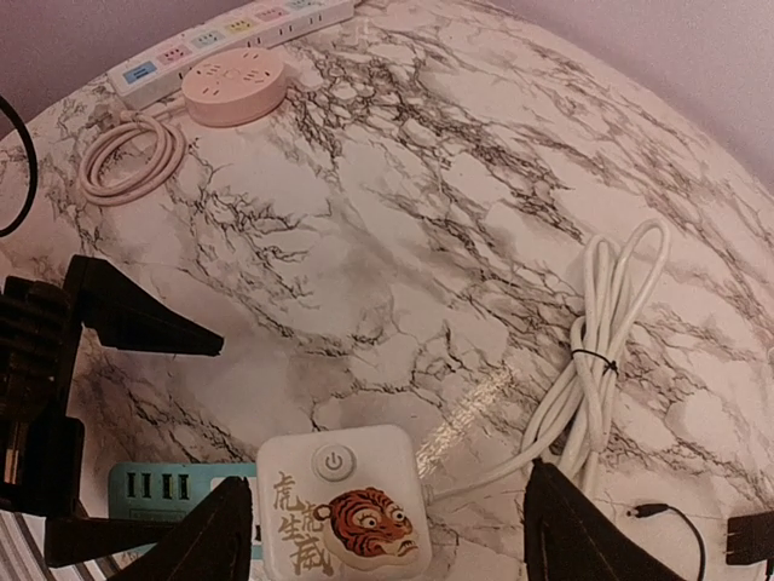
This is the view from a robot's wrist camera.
Input: Determine if the end effector, advanced 0.7 m along its pointing direction, would still be short of the round pink socket hub.
Output: no
Input: What lateral offset separates the round pink socket hub from the gripper's fingertips, in meters?
Output: left: 0.127 m
Input: How far vertically does the round pink socket hub sit from the gripper's forward line, in the gripper's own frame, in meters?
Output: up: 0.106 m
